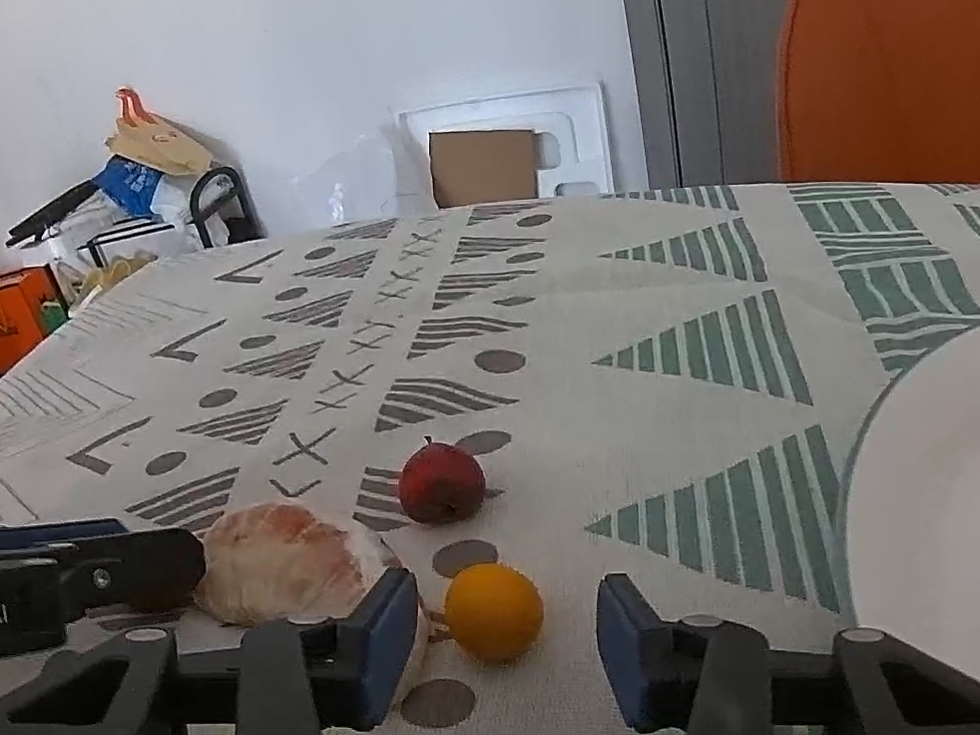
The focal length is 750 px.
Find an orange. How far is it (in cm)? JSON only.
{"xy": [491, 603], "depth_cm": 17.1}
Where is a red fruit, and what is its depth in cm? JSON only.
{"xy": [441, 481], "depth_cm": 20.9}
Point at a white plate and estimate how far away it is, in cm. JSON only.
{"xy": [968, 535], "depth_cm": 15.4}
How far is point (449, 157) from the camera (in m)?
1.57
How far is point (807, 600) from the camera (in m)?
0.17
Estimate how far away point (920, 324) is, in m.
0.25
